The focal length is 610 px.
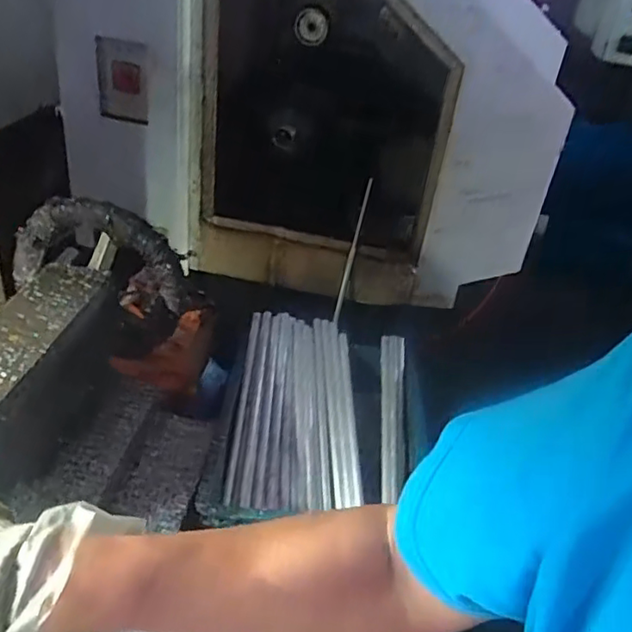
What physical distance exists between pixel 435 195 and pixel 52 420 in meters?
0.96

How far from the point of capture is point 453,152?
1.26m

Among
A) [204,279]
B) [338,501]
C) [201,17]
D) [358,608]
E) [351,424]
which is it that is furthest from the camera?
[204,279]

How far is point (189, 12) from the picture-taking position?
4.241 ft

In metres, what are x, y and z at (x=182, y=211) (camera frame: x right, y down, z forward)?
(-0.320, -0.252, 1.463)

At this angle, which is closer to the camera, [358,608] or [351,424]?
[358,608]

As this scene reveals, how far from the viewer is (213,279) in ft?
5.18

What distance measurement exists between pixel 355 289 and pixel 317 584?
3.619 ft

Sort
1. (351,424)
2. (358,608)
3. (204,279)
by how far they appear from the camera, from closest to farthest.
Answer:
1. (358,608)
2. (351,424)
3. (204,279)

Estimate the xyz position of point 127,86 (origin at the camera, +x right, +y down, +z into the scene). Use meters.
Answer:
(-0.429, -0.523, 1.387)

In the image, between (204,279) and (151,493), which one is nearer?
(151,493)

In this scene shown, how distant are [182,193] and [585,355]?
141.8cm

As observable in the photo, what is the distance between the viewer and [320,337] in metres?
0.91

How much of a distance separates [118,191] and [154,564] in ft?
4.90

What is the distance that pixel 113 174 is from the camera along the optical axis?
160.0 centimetres

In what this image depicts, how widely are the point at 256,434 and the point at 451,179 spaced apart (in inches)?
30.98

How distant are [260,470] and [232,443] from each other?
0.165ft

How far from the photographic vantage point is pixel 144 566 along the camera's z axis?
323 millimetres

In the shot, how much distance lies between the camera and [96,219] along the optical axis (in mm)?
691

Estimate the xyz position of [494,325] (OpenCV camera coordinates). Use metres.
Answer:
(0.571, 0.032, 1.946)

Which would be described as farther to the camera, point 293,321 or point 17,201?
point 17,201

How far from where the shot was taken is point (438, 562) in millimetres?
321

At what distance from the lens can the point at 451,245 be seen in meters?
1.48
